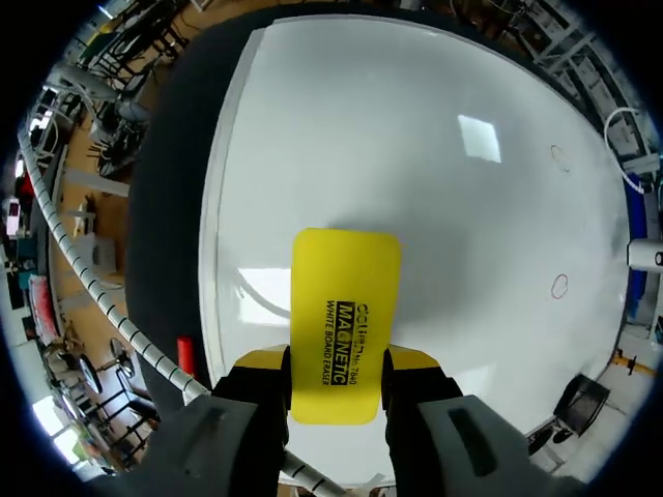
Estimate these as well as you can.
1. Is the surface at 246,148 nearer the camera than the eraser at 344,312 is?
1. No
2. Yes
1. No
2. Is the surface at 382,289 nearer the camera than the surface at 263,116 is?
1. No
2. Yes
2. Yes
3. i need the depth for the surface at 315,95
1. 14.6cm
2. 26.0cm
1. 14.6cm
